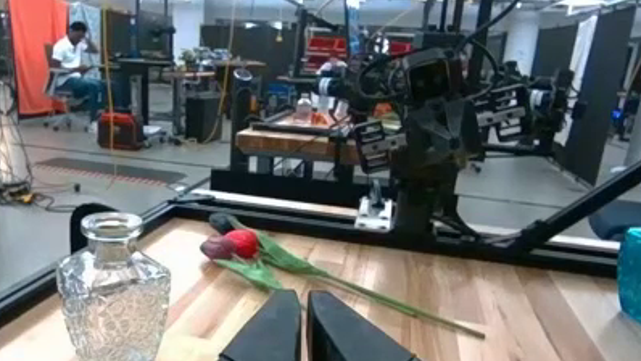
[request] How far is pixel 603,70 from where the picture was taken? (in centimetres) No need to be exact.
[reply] Approx. 403 centimetres.
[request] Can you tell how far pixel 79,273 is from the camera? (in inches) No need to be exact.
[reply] Approx. 14 inches.
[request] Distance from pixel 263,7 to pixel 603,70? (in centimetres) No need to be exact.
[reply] Approx. 273 centimetres.
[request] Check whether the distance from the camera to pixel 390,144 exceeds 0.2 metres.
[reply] Yes.
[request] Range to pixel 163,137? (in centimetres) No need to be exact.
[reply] Approx. 526 centimetres.
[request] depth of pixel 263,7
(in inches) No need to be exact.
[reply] Approx. 187 inches.
